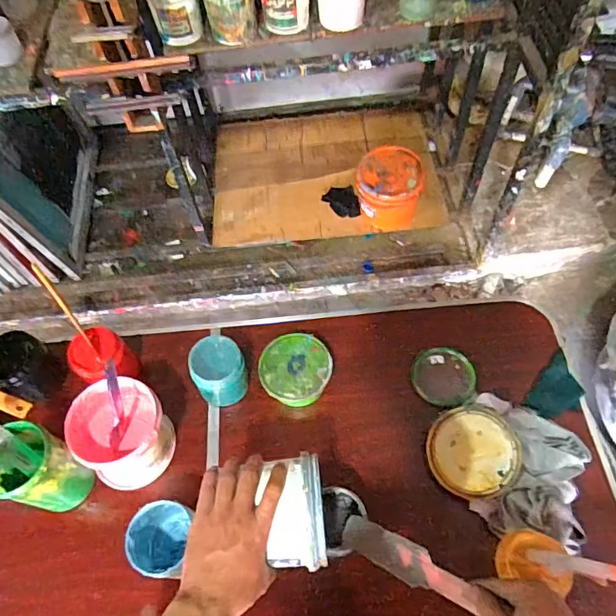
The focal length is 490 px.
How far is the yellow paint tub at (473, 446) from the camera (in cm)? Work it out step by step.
Endpoints: (425, 452), (522, 452)
Actual size ≈ 14.4 cm
Size in the image = 522 - 425 = 97 px
Depth = focal length · actual size / size in the image = 490 · 14.4 / 97 = 72.7 cm
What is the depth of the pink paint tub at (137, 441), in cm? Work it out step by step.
Endpoints: (120, 376), (120, 491)
Actual size ≈ 17.1 cm
Size in the image = 491 - 376 = 115 px
Depth = focal length · actual size / size in the image = 490 · 17.1 / 115 = 72.9 cm
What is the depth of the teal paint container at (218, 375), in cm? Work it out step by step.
Endpoints: (218, 335), (218, 408)
Actual size ≈ 11.7 cm
Size in the image = 408 - 335 = 73 px
Depth = focal length · actual size / size in the image = 490 · 11.7 / 73 = 78.5 cm
